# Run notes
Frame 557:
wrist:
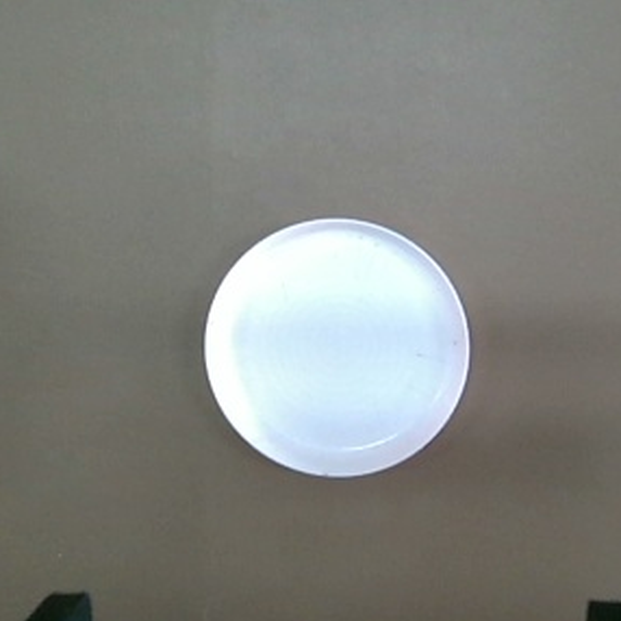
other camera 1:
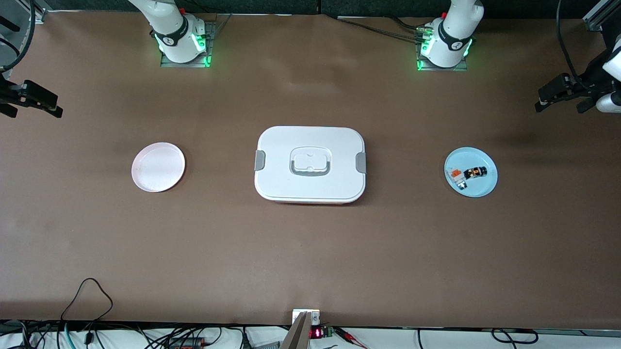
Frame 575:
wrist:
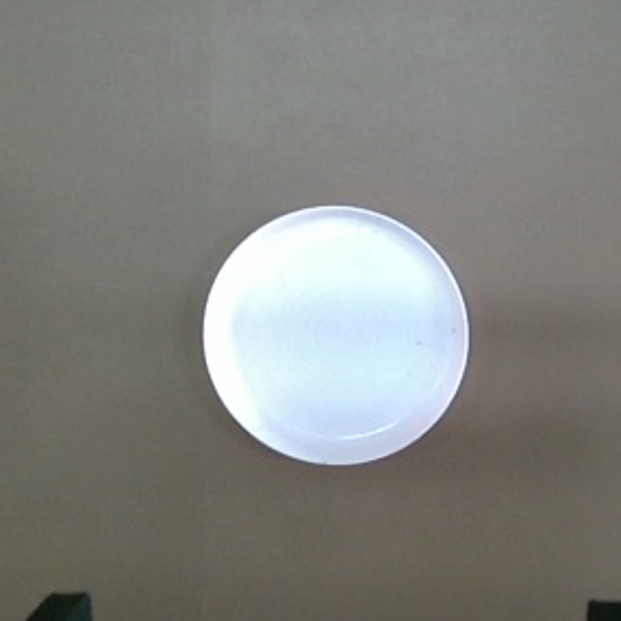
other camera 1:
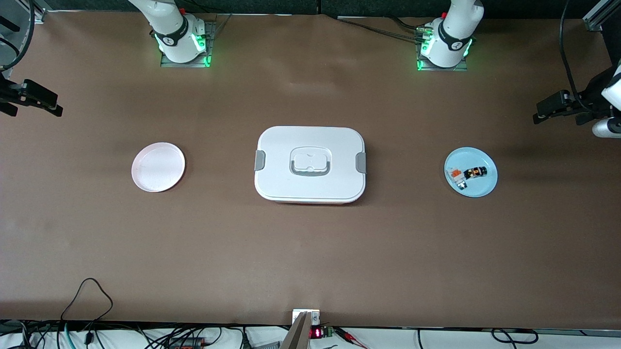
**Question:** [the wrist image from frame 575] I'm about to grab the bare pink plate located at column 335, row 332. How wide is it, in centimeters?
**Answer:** 18.7 centimetres

